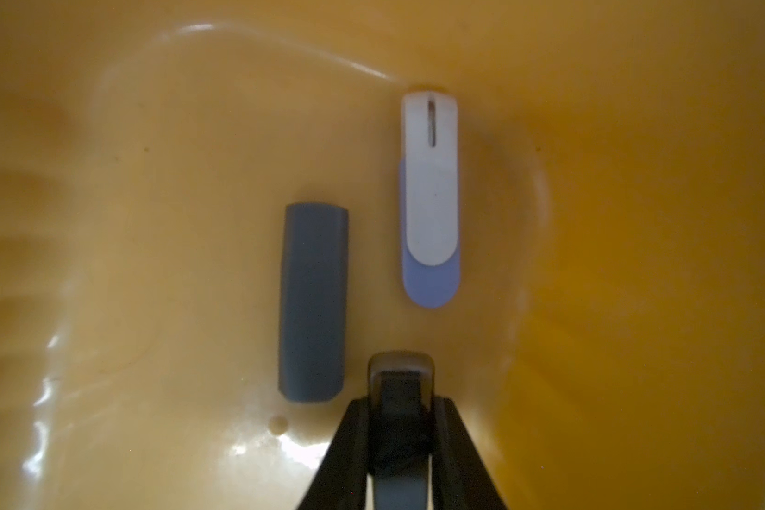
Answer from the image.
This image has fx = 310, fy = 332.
What is the true length of the dark flash drive near (316, 223), not its size in pixels in m? Format: JSON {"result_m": 0.055}
Ignore everything else; how wide is the dark flash drive near (316, 223) in m? Format: JSON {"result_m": 0.019}
How far back from the lens is the dark flash drive near (316, 223) in m? Format: JSON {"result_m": 0.091}
